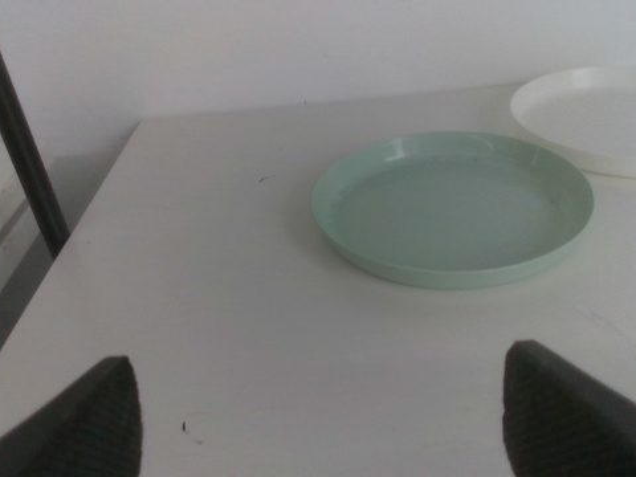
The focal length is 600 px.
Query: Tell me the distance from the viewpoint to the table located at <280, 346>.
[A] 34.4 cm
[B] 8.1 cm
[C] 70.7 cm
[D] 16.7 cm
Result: [A]
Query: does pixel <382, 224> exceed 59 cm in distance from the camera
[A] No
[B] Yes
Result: [A]
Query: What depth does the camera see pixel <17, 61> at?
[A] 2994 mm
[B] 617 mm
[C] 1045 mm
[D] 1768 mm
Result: [B]
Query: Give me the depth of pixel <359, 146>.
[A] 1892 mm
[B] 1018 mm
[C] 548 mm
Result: [C]
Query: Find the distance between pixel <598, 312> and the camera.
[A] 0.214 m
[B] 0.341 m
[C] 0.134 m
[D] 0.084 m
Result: [B]
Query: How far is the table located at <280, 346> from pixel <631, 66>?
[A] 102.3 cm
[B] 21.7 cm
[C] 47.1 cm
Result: [C]
